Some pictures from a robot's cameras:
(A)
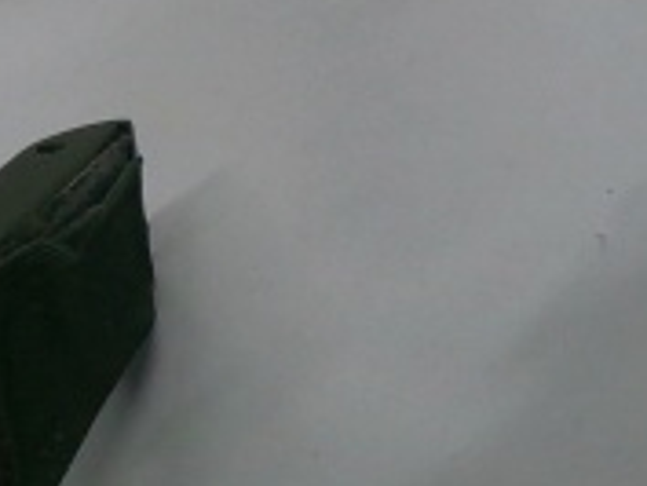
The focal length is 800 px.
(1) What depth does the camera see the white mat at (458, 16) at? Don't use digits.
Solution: Twelve centimetres
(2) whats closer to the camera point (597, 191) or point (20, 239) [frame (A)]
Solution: Point (20, 239)
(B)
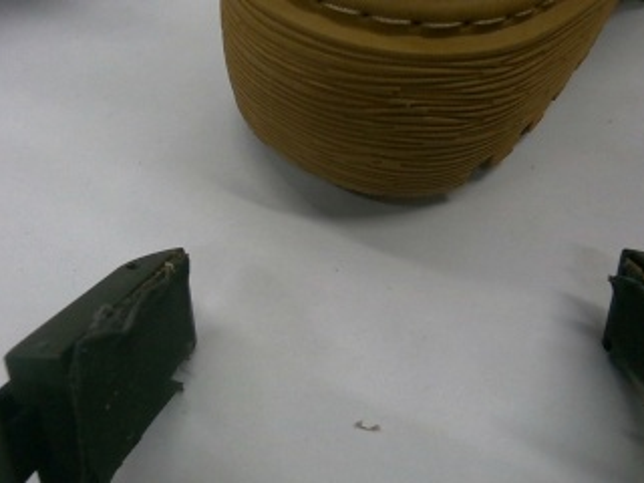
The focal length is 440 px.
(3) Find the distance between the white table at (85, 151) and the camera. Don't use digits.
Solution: Thirteen centimetres
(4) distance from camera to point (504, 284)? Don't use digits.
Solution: Ten centimetres
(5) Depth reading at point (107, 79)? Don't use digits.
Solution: Fifteen centimetres
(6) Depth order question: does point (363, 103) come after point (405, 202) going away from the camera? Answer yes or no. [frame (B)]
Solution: No
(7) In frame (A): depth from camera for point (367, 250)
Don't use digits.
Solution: Ten centimetres
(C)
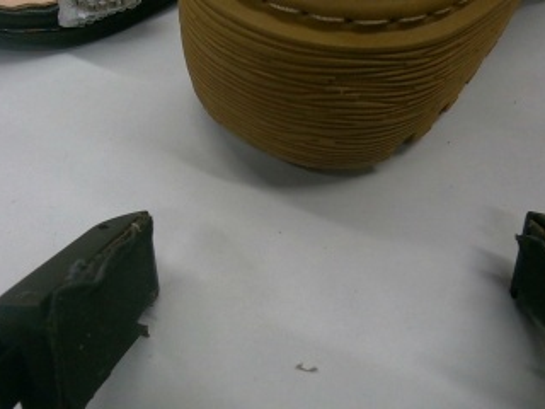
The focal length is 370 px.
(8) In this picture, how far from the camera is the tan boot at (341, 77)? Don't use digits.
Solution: Eight centimetres
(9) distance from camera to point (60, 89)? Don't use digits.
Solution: Fourteen centimetres
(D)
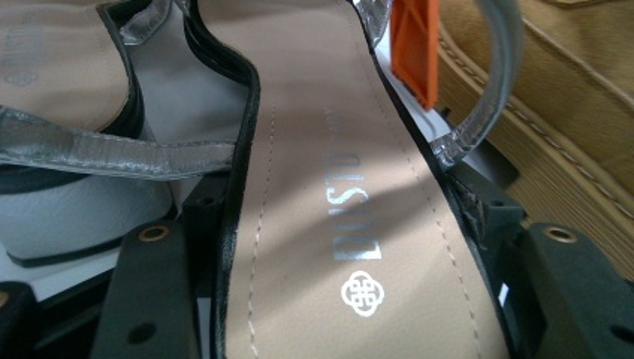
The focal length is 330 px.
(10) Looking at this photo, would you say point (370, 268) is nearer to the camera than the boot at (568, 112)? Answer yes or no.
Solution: Yes
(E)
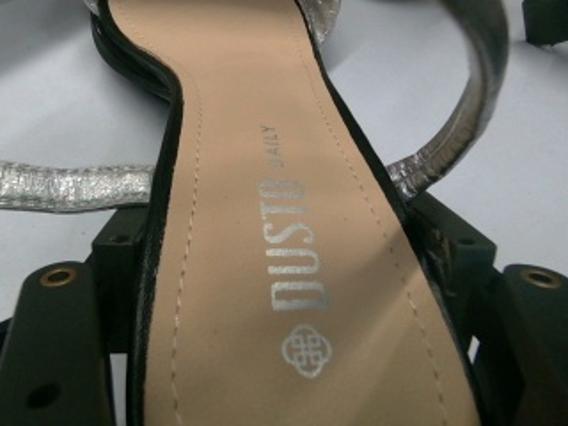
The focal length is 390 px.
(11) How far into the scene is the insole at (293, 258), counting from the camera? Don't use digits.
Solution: Seven centimetres
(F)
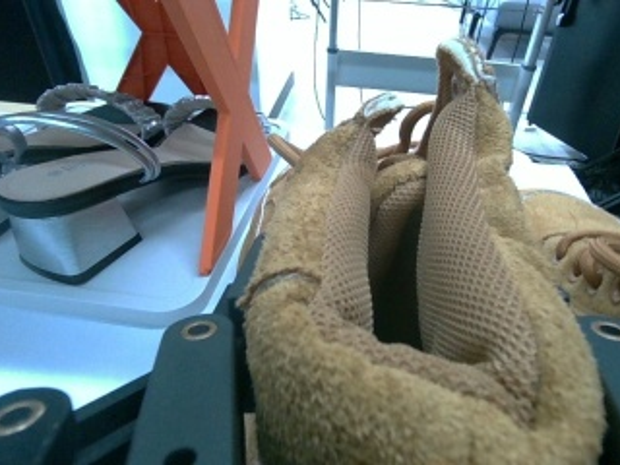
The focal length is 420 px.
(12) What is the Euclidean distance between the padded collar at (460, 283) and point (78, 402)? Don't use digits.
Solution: Twenty centimetres
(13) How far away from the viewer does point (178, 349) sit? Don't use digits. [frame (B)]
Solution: Eight centimetres
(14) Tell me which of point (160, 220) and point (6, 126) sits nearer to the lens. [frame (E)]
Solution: Point (160, 220)
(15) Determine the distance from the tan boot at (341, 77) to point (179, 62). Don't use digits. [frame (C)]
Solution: Nine centimetres
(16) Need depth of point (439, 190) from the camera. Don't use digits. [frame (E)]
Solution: Fifteen centimetres
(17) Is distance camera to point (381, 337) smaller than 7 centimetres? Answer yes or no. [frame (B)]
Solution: No
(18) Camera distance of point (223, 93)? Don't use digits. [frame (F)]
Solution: Twenty-three centimetres
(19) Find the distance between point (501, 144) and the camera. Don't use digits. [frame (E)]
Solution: Sixteen centimetres
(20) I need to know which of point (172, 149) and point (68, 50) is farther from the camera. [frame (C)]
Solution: Point (68, 50)
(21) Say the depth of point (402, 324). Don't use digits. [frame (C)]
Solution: Nine centimetres
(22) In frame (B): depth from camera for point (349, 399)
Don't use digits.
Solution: Nine centimetres
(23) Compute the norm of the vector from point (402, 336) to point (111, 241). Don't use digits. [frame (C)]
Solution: Seven centimetres
